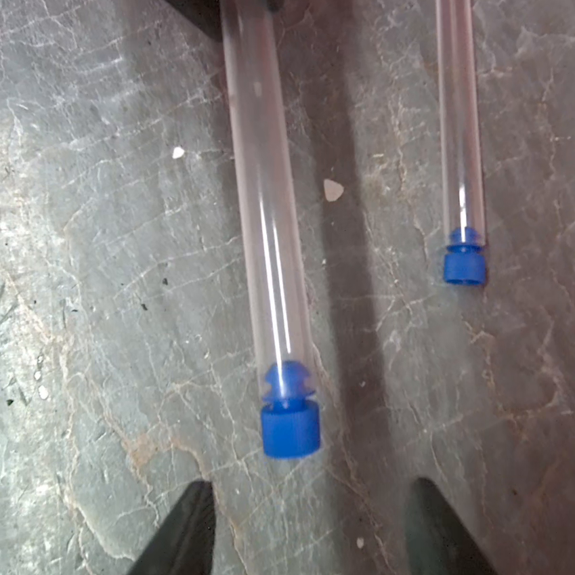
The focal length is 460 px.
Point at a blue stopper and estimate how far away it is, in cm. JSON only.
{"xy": [291, 415], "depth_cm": 11.3}
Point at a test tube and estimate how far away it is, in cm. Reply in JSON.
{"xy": [458, 99], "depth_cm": 19.7}
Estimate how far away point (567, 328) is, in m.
0.19
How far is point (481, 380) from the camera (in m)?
0.18
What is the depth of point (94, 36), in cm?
18.4
